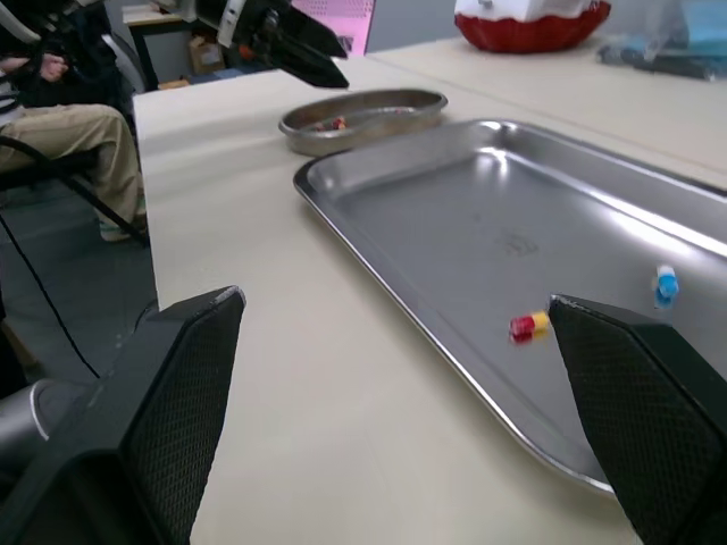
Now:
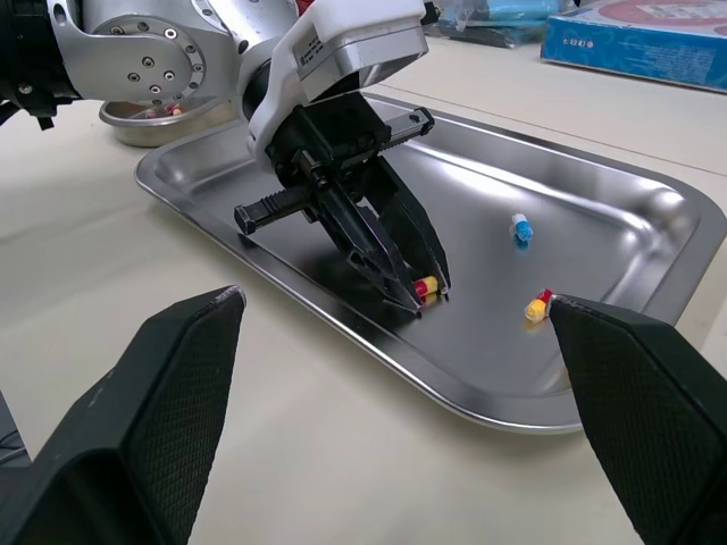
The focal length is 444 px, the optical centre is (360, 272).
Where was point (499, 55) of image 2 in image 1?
[696, 87]
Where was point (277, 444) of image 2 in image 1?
[360, 445]
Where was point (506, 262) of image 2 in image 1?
hidden
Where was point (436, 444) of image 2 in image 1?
[514, 491]
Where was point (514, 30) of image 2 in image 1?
[718, 61]
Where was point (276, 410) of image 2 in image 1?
[367, 413]
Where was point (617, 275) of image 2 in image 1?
out of view
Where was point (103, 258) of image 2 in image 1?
[256, 247]
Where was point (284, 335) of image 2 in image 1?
[390, 346]
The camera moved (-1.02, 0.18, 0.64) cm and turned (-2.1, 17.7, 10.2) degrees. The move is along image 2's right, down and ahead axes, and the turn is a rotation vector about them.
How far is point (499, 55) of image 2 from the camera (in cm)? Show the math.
Match in image 1: (696, 87)
Lens distortion: too large to triangulate
Depth ≈ 55.2 cm
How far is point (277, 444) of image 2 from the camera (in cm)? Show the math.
Match in image 1: (360, 445)
Lens distortion: small
Without the rotation = (360, 445) rotated by (2.1, -17.7, -10.2) degrees = (251, 442)
Shift in x = 251 - 277 = -26 px
Pixels from centre = 251 - 360 = -109 px
Depth = (focal length * move right - pixels from centre * move ahead) / shift = (444 * (-1.02) - (-109) * 0.64) / (-26) = (-452.88 - (-69.76)) / (-26) = -383.12 / (-26) = 14.7 cm
